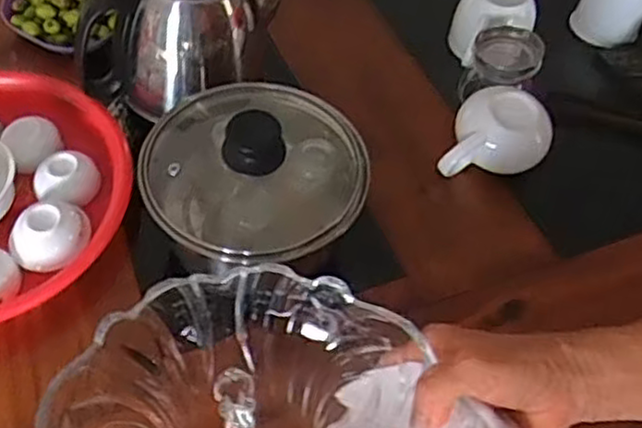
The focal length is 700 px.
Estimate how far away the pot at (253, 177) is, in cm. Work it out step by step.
Edge pixels: (136, 176), (370, 176)
True size ≈ 17.7 cm
Size in the image = 370 − 136 = 234 px
Distance from the camera = focal length × true size / size in the image = 700 × 17.7 / 234 = 52.9 cm
